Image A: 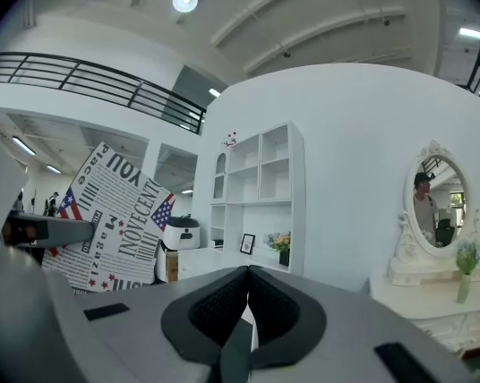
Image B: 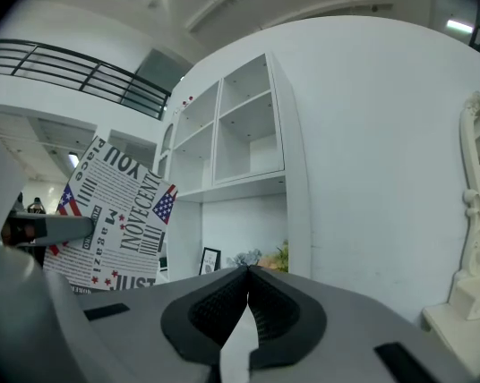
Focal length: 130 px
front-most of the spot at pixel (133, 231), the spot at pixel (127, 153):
the spot at pixel (133, 231)
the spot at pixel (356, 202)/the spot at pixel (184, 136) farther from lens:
the spot at pixel (184, 136)
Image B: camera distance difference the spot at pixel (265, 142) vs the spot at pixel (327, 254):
25 cm
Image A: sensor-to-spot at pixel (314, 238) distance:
91 cm
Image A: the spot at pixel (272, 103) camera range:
149 cm
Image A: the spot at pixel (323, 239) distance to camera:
86 cm
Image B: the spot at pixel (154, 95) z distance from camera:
224 cm
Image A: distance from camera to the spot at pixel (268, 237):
102 cm
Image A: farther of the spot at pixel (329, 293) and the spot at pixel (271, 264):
the spot at pixel (271, 264)
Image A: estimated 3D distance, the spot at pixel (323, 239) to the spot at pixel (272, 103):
159 cm
